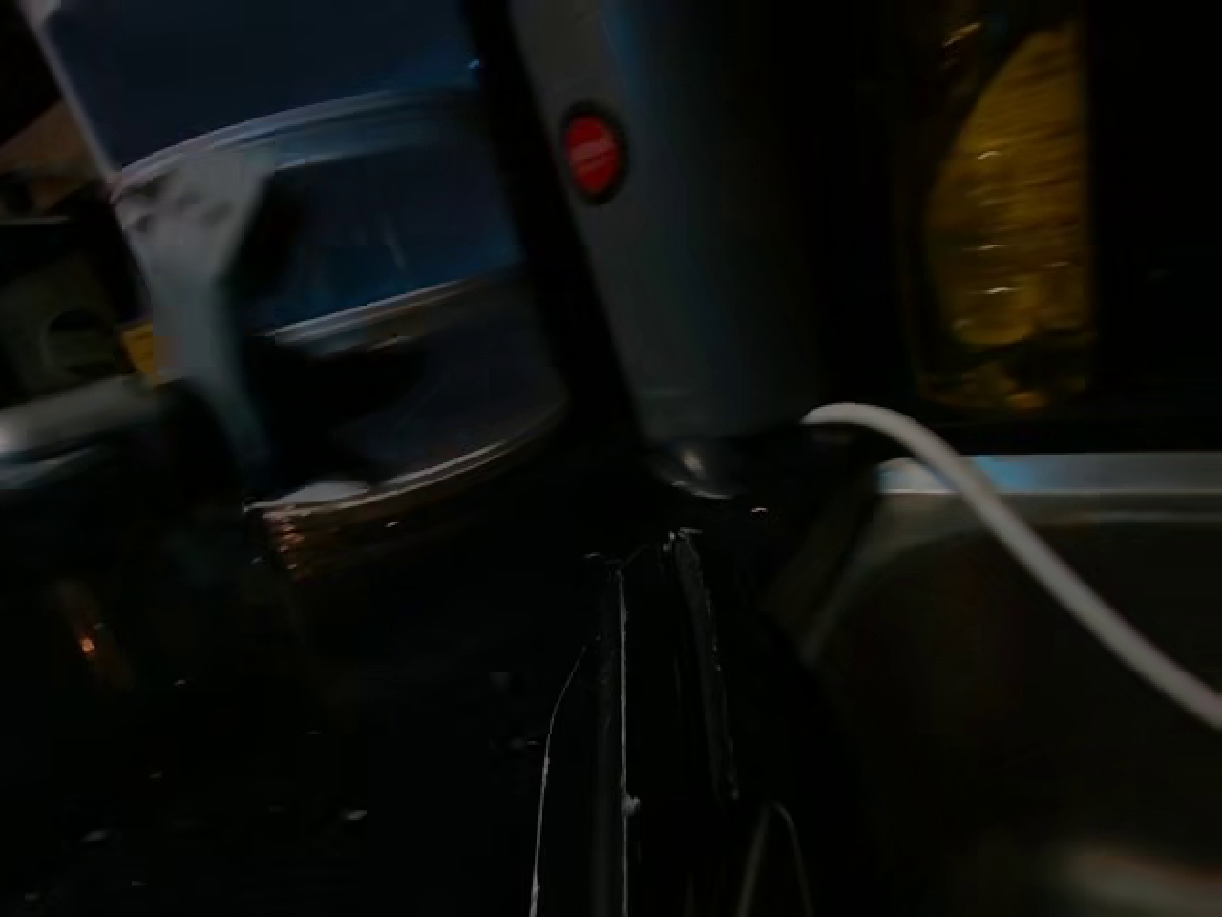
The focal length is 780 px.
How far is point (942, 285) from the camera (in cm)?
37.9
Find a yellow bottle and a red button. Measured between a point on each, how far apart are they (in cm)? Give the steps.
Yellow bottle: at (1005, 193), depth: about 34.8 cm
Red button: at (594, 149), depth: about 36.9 cm
Difference in the image plane: about 18.7 cm
Depth difference = 36.9 - 34.8 = 2.1 cm
Total distance = sqrt(difference in the image plane^2 + depth difference^2) = sqrt(18.7^2 + 2.1^2) = 18.8 cm
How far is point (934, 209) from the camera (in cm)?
37.0
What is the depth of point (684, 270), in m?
0.376
